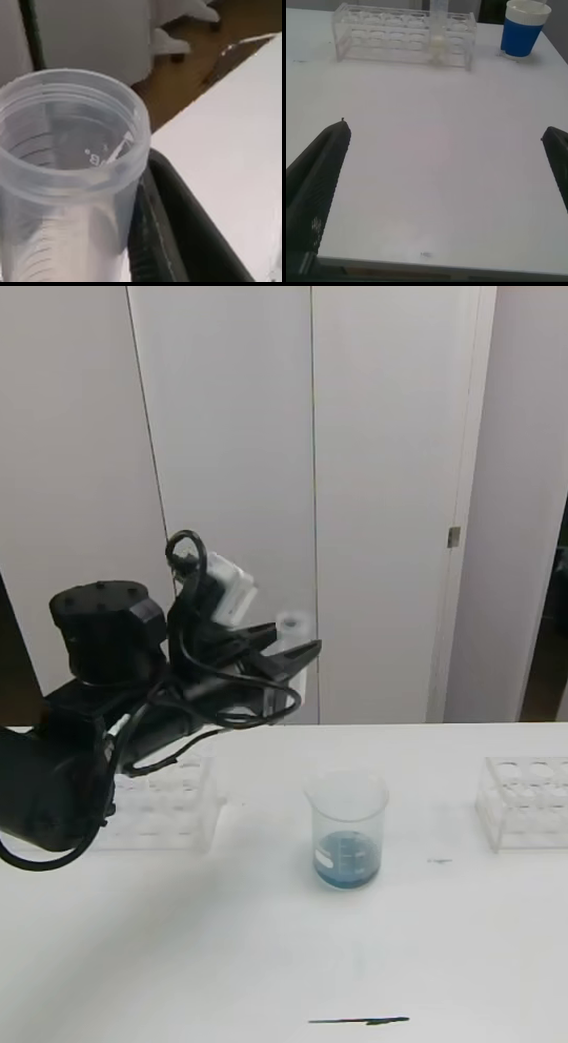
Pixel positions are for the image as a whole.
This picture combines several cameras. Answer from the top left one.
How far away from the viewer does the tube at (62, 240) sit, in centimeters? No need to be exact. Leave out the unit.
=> 10
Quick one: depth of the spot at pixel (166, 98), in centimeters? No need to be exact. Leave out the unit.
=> 187
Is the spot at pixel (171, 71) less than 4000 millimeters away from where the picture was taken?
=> Yes.
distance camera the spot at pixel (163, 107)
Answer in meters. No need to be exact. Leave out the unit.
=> 1.82
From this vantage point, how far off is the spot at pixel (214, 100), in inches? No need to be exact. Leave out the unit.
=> 23
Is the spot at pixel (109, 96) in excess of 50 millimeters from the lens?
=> Yes.
